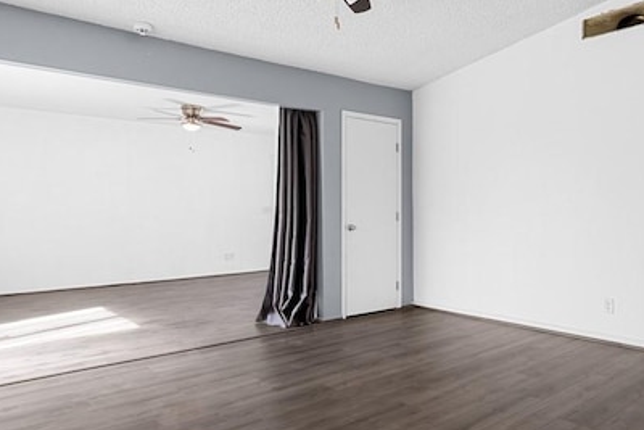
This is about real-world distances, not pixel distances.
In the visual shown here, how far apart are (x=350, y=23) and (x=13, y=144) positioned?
571 cm

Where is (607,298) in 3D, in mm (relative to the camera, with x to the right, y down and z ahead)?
(2478, 727, 4076)

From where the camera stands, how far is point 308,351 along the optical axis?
4.31 metres

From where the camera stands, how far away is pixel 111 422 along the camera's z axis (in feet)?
10.00

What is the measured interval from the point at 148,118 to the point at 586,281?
6.71 meters

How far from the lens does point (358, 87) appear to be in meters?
5.64

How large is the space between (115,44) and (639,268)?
15.0 feet

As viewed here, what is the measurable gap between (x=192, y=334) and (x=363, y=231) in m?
2.03

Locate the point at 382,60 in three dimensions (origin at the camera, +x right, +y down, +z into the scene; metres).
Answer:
(0.62, -1.56, 5.05)

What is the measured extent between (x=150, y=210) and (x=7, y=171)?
6.42 feet

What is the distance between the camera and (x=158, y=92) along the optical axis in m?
6.29

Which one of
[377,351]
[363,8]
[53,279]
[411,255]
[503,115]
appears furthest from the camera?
[53,279]

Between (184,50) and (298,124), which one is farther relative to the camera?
(298,124)

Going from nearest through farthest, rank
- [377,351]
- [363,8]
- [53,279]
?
1. [363,8]
2. [377,351]
3. [53,279]

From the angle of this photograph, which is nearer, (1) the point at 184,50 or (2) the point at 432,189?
(1) the point at 184,50

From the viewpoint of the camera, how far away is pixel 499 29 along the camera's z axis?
178 inches

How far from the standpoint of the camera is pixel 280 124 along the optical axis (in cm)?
535

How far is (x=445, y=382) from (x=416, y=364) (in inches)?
17.4

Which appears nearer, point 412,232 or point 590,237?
point 590,237

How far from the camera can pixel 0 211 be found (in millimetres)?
7697

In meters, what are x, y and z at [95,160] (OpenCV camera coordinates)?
(-3.39, -0.84, 8.31)

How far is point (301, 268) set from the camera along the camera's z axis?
17.8 feet

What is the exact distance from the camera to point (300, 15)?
4.07 meters
